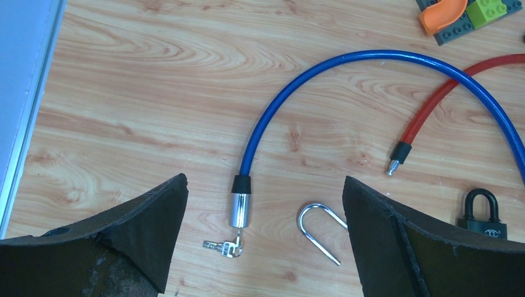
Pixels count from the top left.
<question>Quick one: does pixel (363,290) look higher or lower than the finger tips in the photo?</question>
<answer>Lower.</answer>
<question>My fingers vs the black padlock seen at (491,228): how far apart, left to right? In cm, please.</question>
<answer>Right by 27.0 cm.</answer>
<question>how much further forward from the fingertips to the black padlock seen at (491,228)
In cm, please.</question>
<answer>4.8 cm.</answer>
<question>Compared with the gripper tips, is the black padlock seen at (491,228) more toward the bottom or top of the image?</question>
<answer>Bottom.</answer>
